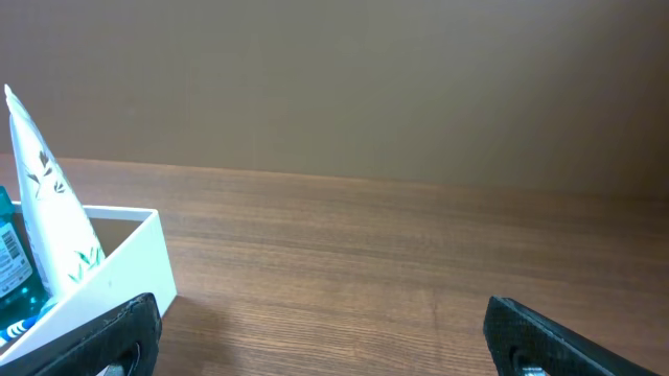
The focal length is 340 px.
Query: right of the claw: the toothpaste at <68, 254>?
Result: no
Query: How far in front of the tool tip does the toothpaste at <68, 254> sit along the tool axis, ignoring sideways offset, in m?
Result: Approximately 0.14 m.
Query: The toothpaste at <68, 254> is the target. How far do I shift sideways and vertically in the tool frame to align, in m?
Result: Left 0.20 m, down 0.08 m.
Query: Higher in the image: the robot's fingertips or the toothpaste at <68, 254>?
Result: The toothpaste at <68, 254>.
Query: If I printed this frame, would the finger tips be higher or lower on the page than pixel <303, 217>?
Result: Lower.
